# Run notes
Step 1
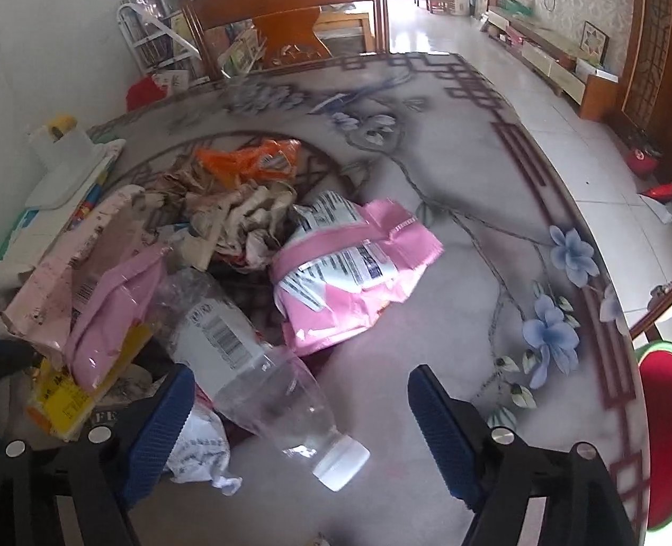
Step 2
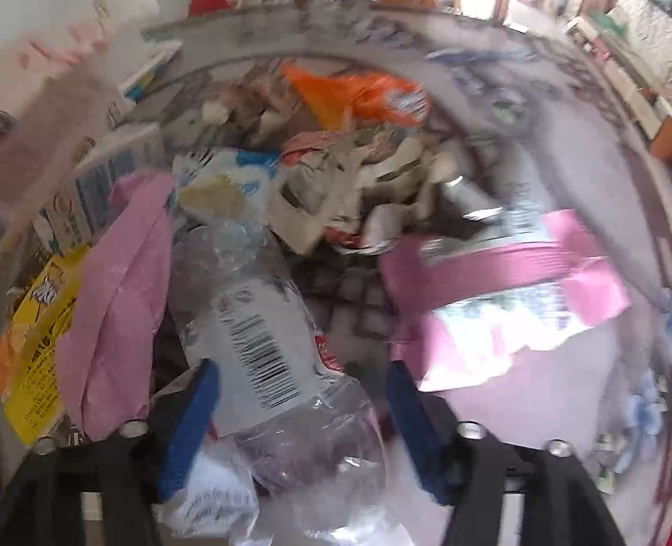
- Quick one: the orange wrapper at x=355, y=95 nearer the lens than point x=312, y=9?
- yes
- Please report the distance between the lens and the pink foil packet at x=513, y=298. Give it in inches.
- approximately 3.8 inches
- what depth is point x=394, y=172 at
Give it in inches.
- approximately 5.1 inches
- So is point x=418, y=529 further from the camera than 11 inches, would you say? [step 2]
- no
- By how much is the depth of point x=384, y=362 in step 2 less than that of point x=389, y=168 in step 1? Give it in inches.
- 6.7 inches
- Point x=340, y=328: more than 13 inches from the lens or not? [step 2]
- no
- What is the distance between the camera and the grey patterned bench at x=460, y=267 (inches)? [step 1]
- approximately 9.9 inches
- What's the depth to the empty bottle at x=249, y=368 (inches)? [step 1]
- approximately 6.9 inches
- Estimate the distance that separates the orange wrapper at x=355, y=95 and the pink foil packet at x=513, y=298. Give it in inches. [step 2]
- approximately 6.0 inches
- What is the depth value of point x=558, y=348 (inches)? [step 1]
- approximately 7.9 inches
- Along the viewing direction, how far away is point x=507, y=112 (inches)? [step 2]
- approximately 9.7 inches
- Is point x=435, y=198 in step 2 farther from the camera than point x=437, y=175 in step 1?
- no
